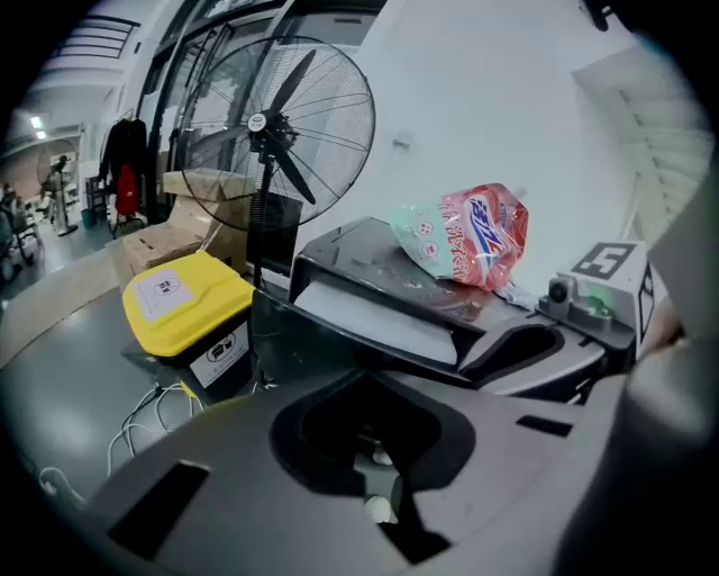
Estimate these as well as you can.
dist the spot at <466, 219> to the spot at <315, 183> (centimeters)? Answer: 56.7 cm.
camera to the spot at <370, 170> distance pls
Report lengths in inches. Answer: 29.0 in.
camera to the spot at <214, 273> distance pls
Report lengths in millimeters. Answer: 469 mm.
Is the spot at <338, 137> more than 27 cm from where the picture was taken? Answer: Yes.
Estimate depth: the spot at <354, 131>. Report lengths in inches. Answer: 19.0 in.
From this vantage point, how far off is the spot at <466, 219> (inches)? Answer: 9.0 in.
